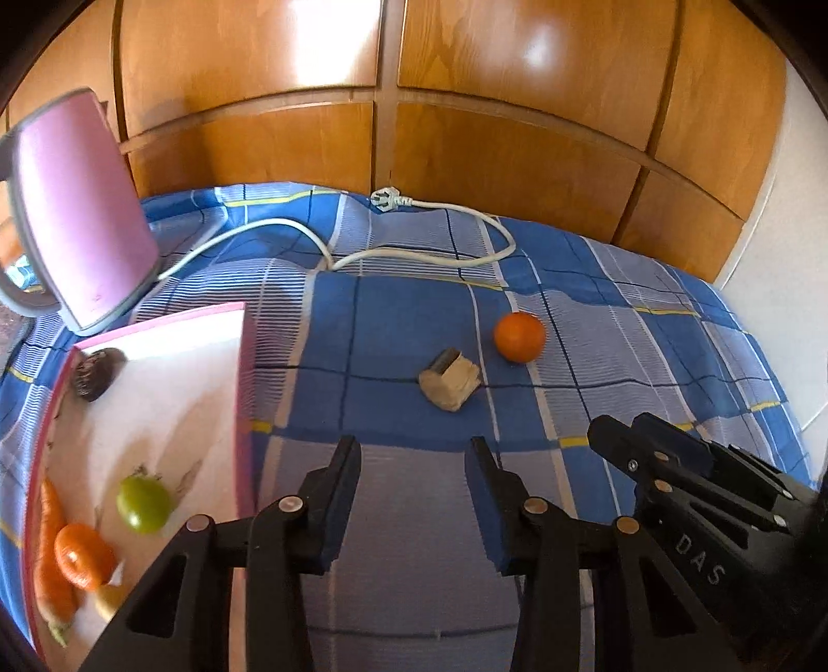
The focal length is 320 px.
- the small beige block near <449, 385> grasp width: 3.1 cm
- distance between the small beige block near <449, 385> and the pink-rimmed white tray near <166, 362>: 20.7 cm
